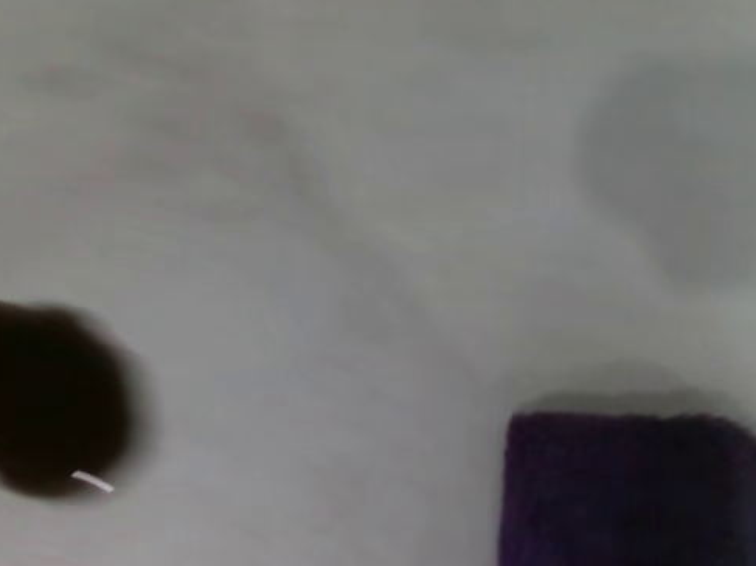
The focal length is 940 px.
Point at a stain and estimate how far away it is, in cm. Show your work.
Position in the image: (41, 396)
Edge pixels: (11, 489), (74, 312)
Size in the image = √((74 - 11)² + (489 - 312)²) = 188 px
Physical size ≈ 4.7 cm
Depth = focal length · physical size / size in the image = 940 · 4.7 / 188 = 23.5 cm
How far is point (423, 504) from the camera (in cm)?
23.9
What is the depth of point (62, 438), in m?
0.237
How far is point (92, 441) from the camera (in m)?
0.237
